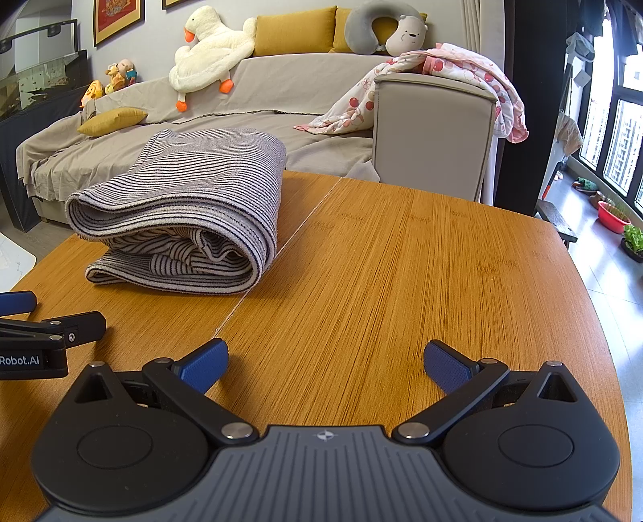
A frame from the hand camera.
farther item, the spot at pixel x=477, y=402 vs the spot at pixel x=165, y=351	The spot at pixel x=165, y=351
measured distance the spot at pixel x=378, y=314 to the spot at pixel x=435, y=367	6.0 cm
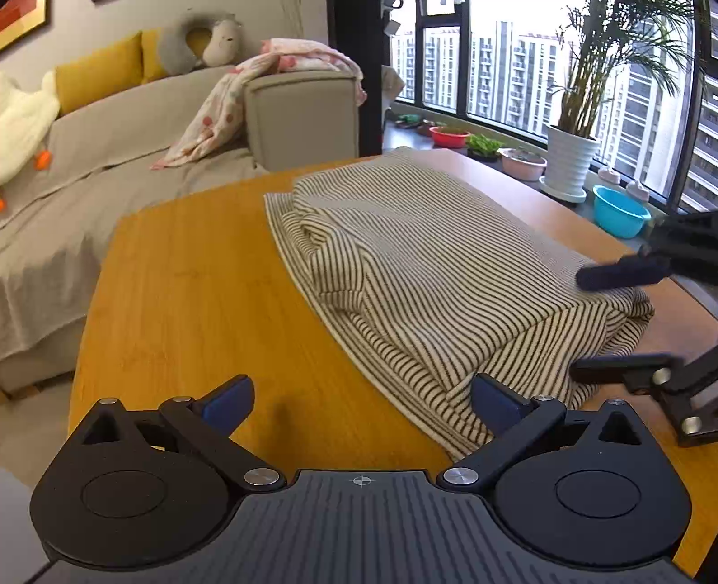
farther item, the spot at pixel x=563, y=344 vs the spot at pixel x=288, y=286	The spot at pixel x=288, y=286
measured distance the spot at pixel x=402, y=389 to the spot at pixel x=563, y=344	8.6 cm
